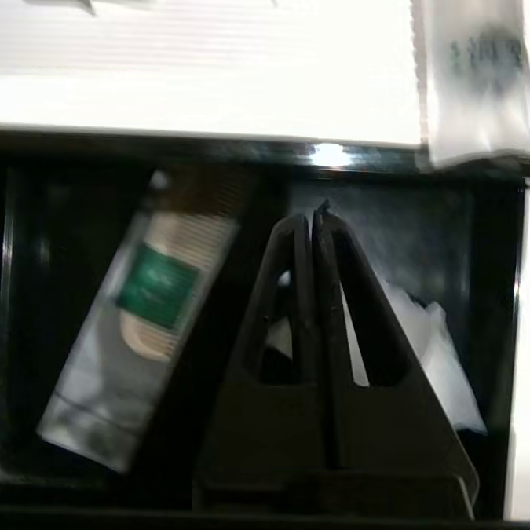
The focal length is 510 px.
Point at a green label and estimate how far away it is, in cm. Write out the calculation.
Location: (161, 281)
Endpoints: (143, 319), (171, 258)
Apparent size = √((171 - 143)² + (319 - 258)²) = 67 px
True size ≈ 2.8 cm
Distance = focal length × true size / apparent size = 510 × 2.8 / 67 = 21.3 cm
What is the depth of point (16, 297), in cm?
21.3
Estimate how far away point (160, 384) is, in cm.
21.0
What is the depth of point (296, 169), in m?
0.170
